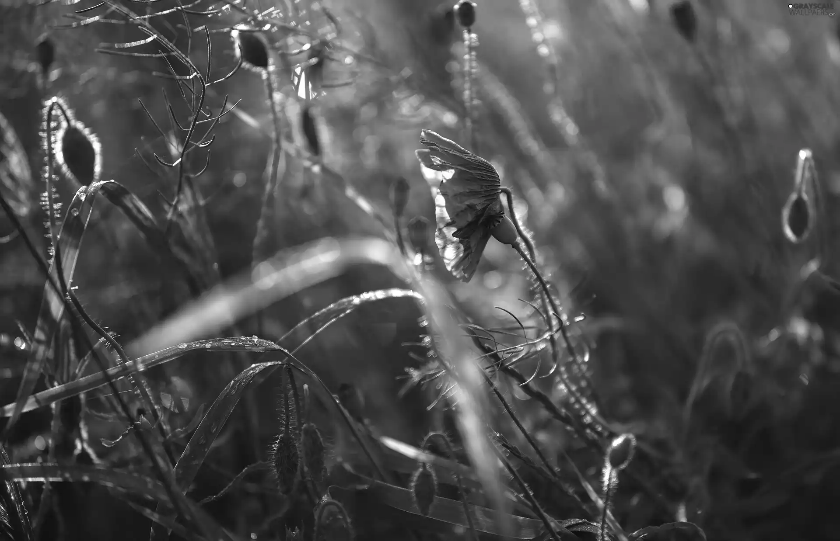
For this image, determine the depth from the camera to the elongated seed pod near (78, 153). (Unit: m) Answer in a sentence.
In camera coordinates, the elongated seed pod near (78, 153) has a depth of 0.310 meters.
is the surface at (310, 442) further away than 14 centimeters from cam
Yes
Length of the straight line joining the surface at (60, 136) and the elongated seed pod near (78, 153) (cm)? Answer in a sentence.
The surface at (60, 136) and the elongated seed pod near (78, 153) are 1.1 centimeters apart.
